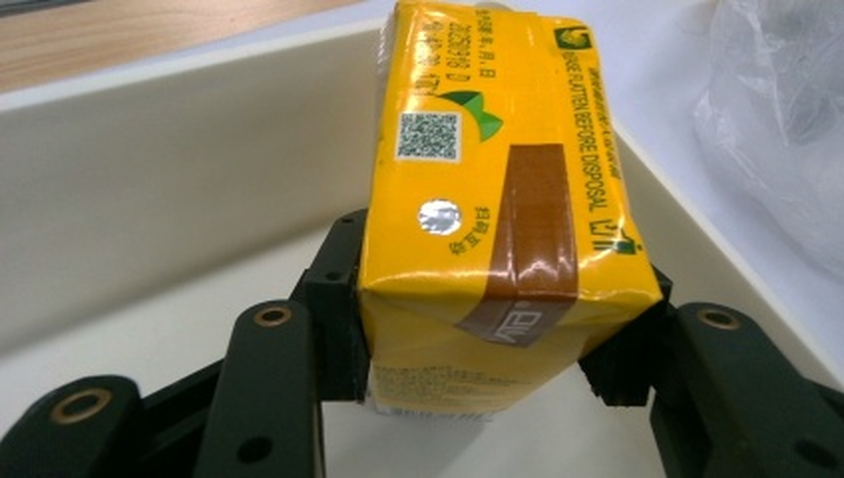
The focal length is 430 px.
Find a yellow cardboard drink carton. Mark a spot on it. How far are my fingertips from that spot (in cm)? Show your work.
Where the fingertips would meet: at (460, 246), depth ≈ 11.2 cm
Yellow cardboard drink carton: at (508, 273), depth ≈ 6.4 cm
Forward = object depth - fingertip depth = 6.4 - 11.2 = -4.8 cm
Right of the fingertips ≈ 0.3 cm
Down from the fingertips ≈ 0.3 cm
Straight-line distance = √(forward² + right² + down²) = √((-4.8)² + 0.3² + 0.3²) = 4.8 cm
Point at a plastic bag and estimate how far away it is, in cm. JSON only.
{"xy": [769, 112], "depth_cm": 20.2}
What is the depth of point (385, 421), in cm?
14.9
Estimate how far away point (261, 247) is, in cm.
16.7
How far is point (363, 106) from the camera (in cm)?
14.0
